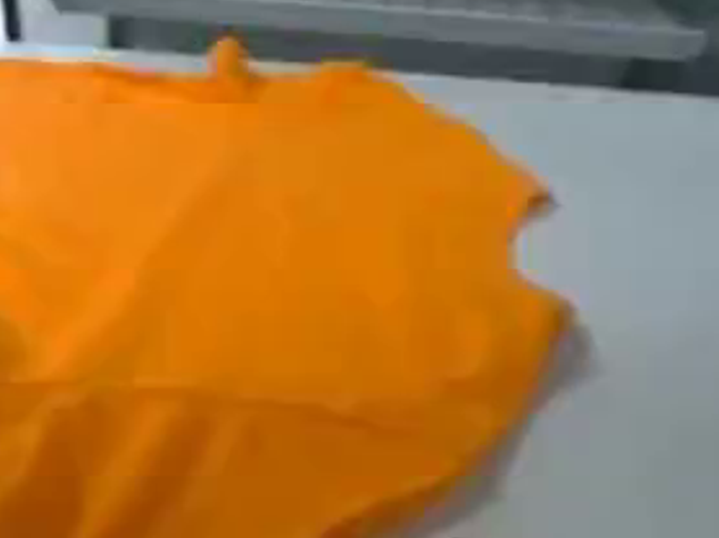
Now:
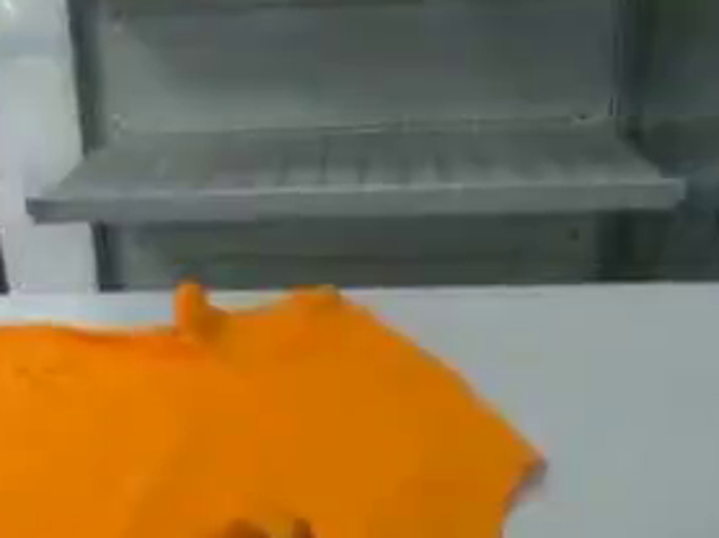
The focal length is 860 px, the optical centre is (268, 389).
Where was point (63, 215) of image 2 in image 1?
[83, 6]
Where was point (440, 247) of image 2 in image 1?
hidden
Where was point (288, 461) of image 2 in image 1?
[324, 182]
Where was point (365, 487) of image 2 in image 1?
[394, 204]
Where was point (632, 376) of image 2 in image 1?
[638, 155]
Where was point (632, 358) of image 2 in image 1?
[640, 143]
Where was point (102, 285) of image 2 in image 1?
hidden
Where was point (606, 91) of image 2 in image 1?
out of view
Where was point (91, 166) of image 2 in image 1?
out of view
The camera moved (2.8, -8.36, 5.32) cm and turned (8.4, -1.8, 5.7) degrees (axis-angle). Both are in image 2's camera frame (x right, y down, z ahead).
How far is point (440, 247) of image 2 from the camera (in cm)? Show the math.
In image 1: hidden, so can't triangulate
Estimated depth: about 150.5 cm
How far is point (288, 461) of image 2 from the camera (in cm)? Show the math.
In image 1: (324, 182)
Lens distortion: small
Without the rotation = (324, 182) rotated by (-8.4, 1.8, -5.7) degrees = (335, 306)
Shift in y = 306 - 461 = -155 px
Pixels from centre = 306 - 389 = -83 px
Depth = (focal length * move down - pixels from centre * move ahead) / shift = (860 * (-8.36) - (-83) * 5.32) / (-155) = (-7189.6 - (-441.56)) / (-155) = -6748.04 / (-155) = 43.5 cm
